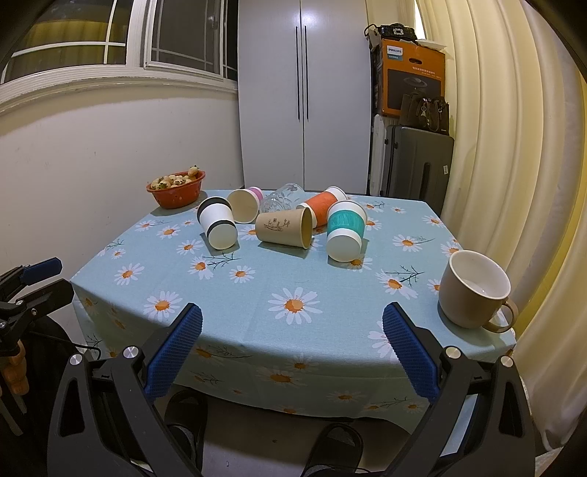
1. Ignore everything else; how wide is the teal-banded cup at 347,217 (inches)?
Approximately 2.3 inches
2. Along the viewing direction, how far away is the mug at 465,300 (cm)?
Approximately 19.3 centimetres
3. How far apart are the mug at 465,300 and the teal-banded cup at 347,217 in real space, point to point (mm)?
Approximately 220 millimetres
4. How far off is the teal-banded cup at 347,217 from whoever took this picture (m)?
Approximately 0.353 metres
